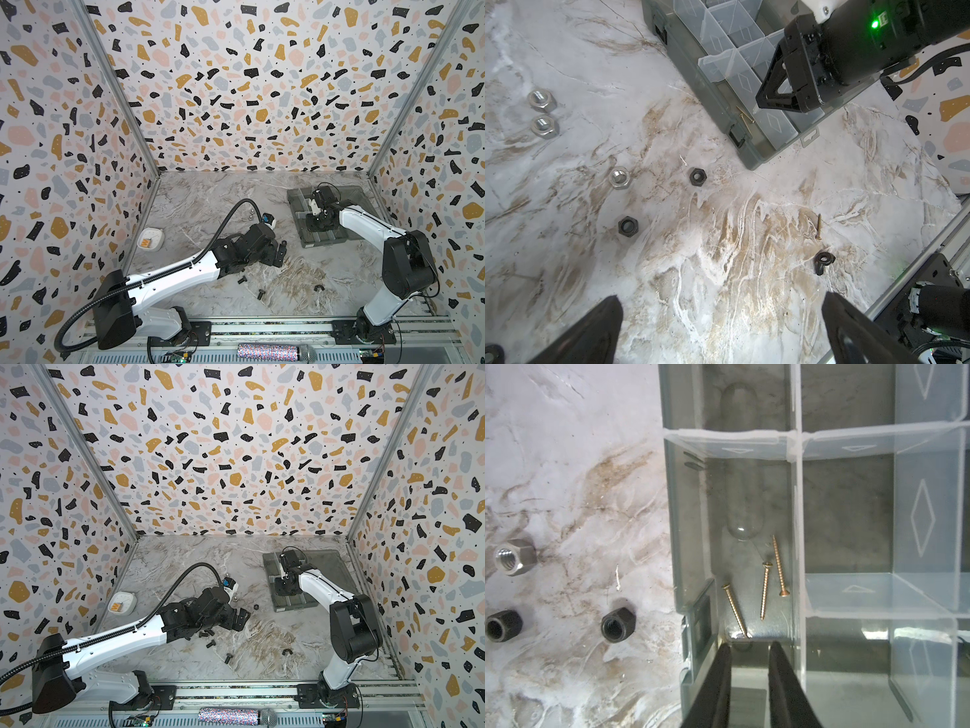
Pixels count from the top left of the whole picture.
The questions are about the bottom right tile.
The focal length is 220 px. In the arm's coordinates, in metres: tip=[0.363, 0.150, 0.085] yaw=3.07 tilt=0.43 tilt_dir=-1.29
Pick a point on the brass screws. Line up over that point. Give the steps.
Brass screws: at (766, 590)
Going straight down, the gripper lands at: (763, 597)
Offset right in the picture ≈ 0.002 m
Offset up in the picture ≈ 0.004 m
Picture right, in the arm's axes = (cos(yaw), sin(yaw)) = (cos(3.07), sin(3.07)) = (-0.997, 0.072)
Picture up, in the arm's axes = (-sin(yaw), cos(yaw)) = (-0.072, -0.997)
Move = offset right × picture right + offset up × picture up = 0.002 × (-0.997, 0.072) + 0.004 × (-0.072, -0.997) = (-0.002, -0.004) m
Target = tip + move = (0.363, 0.150) + (-0.002, -0.004) = (0.361, 0.146) m
Distance to move = √((-0.002)² + (-0.004)²) = 0.004 m
Lined up before the move (within 0.02 m)? 0.004 < 0.02, so yes
